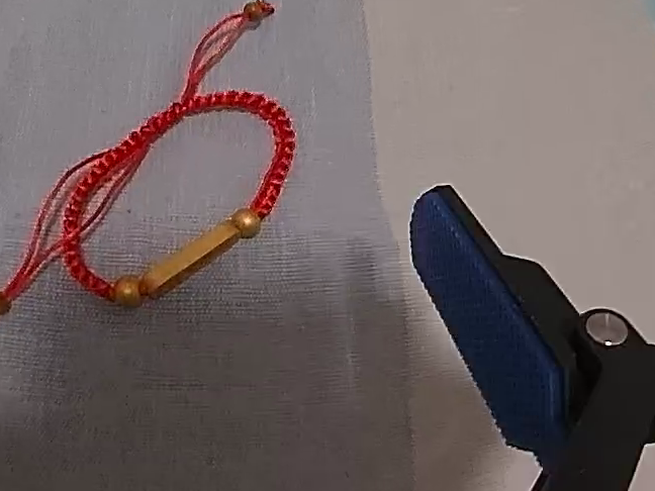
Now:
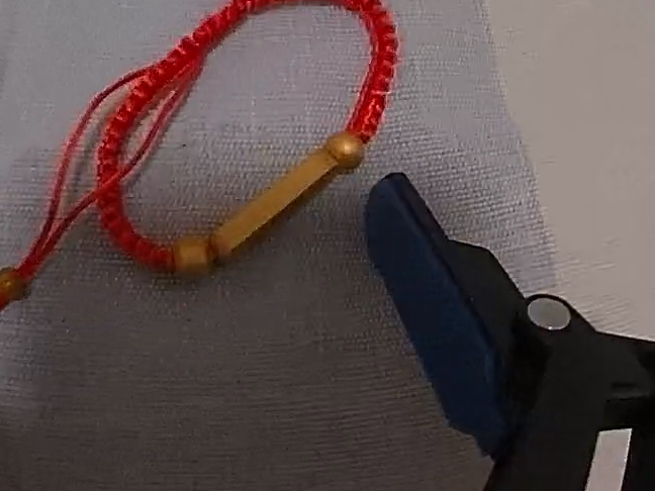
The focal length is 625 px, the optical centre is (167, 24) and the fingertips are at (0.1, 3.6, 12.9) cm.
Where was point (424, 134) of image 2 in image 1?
[310, 215]
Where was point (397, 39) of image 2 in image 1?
[295, 143]
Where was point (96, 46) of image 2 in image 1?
[68, 132]
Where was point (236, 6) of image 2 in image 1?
[173, 110]
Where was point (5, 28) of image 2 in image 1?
out of view
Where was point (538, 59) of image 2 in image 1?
[412, 162]
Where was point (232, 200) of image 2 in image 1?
[161, 252]
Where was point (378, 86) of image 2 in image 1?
[276, 177]
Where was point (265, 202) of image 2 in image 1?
[184, 255]
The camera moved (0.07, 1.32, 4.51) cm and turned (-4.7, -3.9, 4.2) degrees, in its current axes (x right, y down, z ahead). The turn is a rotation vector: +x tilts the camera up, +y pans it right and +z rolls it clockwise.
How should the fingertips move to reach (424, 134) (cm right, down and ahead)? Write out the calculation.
Same point in image 1: (310, 215)
Lens distortion: too large to triangulate
Depth ≈ 12.1 cm
Right of the camera ≈ 5.3 cm
Down from the camera ≈ 2.3 cm
Offset = (right, down, depth) - fingertips = (5.3, 2.3, 12.1) - (0.1, 3.6, 12.9) = (5.2, -1.3, -0.8) cm
Would the fingertips close on that exact spot? no
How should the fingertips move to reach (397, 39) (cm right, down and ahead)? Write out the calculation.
Same point in image 1: (295, 143)
Lens distortion: too large to triangulate
Depth ≈ 12.9 cm
Right of the camera ≈ 5.0 cm
Down from the camera ≈ 0.3 cm
Offset = (right, down, depth) - fingertips = (5.0, 0.3, 12.9) - (0.1, 3.6, 12.9) = (4.9, -3.3, 0.0) cm
Would the fingertips close on that exact spot? no
